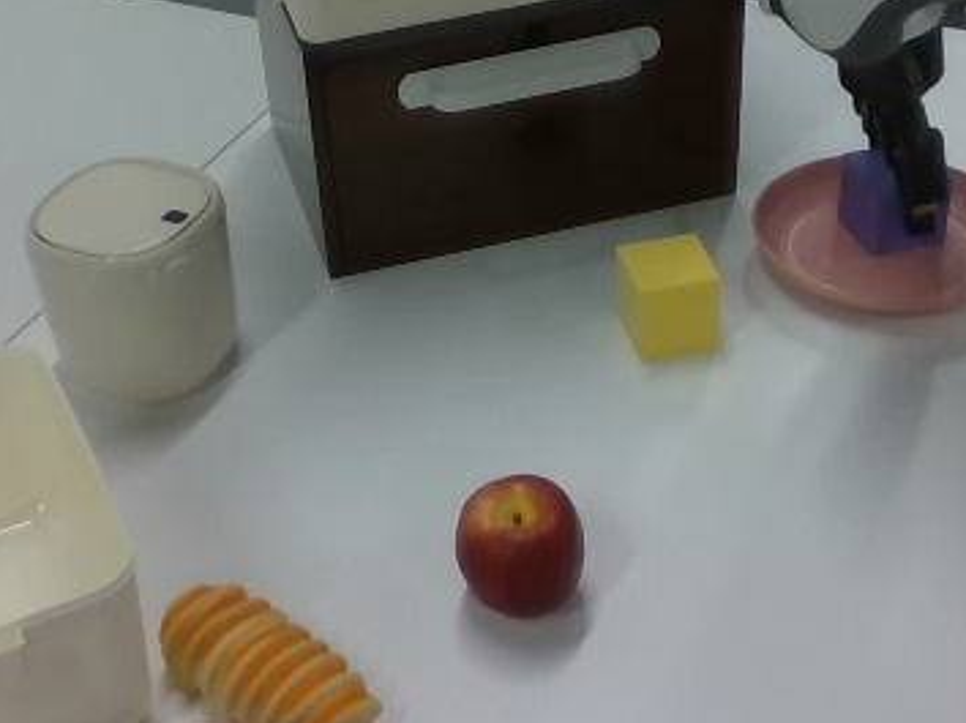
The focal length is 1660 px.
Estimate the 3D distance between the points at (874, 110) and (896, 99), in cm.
6.1
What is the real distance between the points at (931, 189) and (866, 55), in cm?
21.9
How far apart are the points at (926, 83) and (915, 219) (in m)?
0.110
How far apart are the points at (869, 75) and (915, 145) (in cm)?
6.0
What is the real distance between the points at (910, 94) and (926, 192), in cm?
7.5
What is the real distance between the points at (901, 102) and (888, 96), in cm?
1.1
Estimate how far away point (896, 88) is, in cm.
119.6
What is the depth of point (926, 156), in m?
1.191
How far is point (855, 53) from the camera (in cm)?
104.1
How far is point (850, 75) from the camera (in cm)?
121.3
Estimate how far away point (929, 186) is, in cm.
122.1
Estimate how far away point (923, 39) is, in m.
1.183
